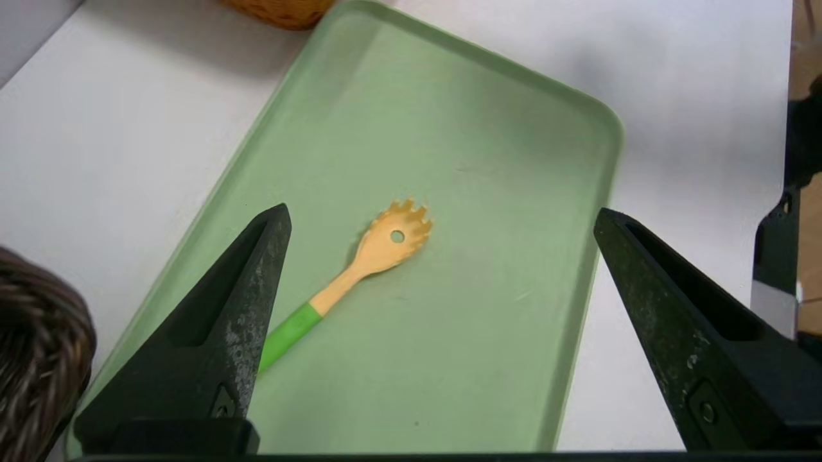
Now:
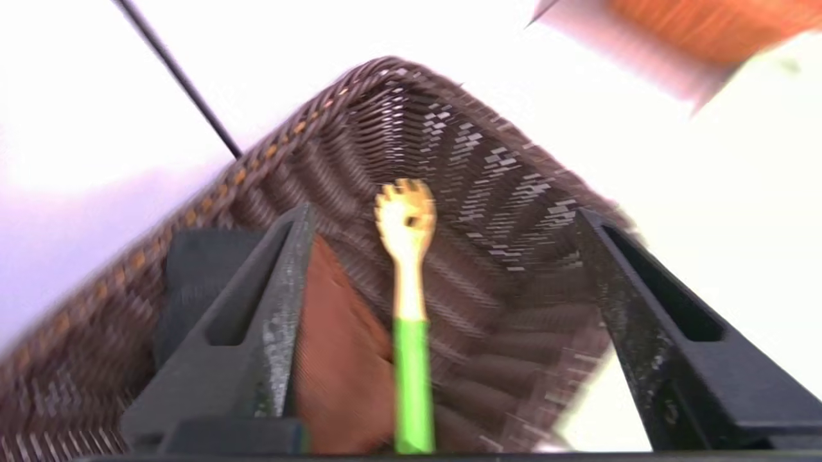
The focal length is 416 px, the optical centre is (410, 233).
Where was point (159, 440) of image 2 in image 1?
on the gripper
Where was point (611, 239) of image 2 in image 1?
on the gripper
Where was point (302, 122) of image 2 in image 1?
out of view
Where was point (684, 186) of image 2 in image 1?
[292, 166]
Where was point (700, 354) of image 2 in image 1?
on the gripper
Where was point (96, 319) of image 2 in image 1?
out of view
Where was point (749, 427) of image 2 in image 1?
on the gripper
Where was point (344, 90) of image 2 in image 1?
out of view
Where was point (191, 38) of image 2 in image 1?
out of view
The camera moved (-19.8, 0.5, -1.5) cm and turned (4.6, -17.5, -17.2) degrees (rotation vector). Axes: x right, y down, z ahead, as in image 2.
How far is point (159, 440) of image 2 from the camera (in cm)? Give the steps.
Same point in image 1: it moves with the camera, so can't triangulate
Estimated depth ≈ 6.4 cm
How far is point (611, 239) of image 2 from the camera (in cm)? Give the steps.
Same point in image 1: it moves with the camera, so can't triangulate
Estimated depth ≈ 11.4 cm
